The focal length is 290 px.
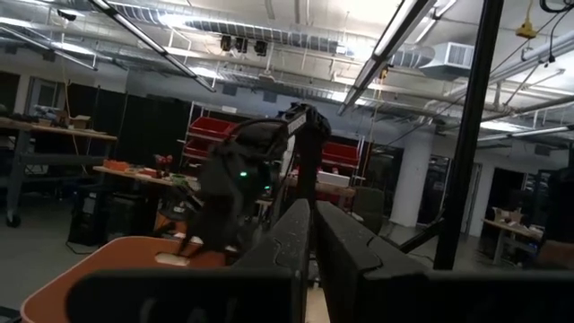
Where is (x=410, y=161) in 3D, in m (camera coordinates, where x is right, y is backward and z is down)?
(1.991, -4.753, -0.036)

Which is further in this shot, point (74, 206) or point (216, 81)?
point (216, 81)

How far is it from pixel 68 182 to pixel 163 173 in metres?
1.478

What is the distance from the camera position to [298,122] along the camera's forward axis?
0.543 m

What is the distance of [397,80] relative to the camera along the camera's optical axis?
4156 millimetres

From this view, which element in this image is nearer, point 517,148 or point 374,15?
point 374,15

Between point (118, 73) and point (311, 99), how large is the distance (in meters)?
3.341

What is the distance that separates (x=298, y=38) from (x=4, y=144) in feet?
11.393

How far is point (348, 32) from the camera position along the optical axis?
334.2 centimetres

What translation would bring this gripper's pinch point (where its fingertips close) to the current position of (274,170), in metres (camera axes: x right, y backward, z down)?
(-0.033, -0.359, -0.010)

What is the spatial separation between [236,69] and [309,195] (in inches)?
174.09

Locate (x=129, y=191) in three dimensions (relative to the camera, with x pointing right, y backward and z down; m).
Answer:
(-1.697, -3.074, 0.292)

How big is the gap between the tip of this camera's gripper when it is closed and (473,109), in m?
0.765

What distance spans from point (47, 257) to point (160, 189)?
1.097m

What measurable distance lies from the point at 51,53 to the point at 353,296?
6335mm

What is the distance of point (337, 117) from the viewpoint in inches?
191.50

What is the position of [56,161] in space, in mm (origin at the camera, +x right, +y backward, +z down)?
(-2728, -3376, -36)

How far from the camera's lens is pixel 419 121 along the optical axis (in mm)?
4835

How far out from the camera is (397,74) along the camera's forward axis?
4.165 meters

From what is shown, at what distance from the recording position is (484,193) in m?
4.586

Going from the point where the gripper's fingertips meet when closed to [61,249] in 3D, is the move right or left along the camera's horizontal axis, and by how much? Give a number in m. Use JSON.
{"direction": "left", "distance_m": 2.074}

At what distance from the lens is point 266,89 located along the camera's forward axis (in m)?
4.949

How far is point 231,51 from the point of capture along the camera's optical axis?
14.185ft

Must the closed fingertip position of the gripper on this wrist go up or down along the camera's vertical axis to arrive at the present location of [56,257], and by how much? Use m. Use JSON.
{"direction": "down", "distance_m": 0.774}

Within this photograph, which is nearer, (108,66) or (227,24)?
(227,24)
